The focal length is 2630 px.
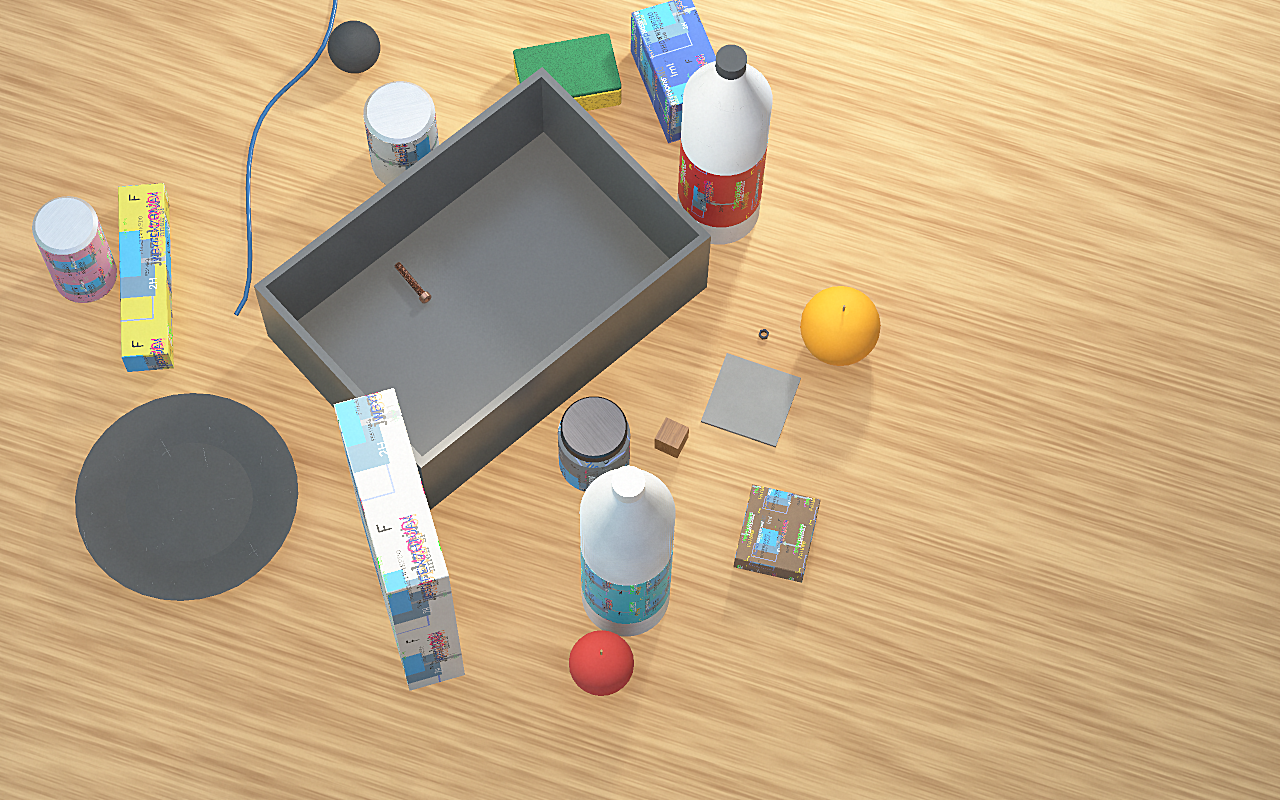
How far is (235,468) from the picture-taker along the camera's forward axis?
2.67 meters

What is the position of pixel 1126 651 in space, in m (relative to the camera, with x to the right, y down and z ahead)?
(0.482, 0.249, 2.612)

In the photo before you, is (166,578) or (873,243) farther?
(873,243)

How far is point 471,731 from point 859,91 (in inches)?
32.40

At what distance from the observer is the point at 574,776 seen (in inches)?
100.60

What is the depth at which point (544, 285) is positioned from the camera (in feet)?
9.05

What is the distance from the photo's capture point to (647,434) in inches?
106.17

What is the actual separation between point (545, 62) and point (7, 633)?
0.82 metres

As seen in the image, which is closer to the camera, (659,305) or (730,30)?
(659,305)

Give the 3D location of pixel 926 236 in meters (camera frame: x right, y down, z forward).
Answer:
(0.303, -0.173, 2.790)

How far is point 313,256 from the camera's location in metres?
2.65

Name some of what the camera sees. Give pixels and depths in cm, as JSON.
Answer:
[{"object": "ball", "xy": [353, 47], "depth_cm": 281.0}, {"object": "can", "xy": [399, 128], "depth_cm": 270.7}]

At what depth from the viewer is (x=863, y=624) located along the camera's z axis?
262.0 centimetres

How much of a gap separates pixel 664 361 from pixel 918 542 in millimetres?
323

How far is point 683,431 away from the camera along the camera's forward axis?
2.67 m

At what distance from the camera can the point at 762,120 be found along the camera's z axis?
257.3cm

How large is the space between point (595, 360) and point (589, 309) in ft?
0.28
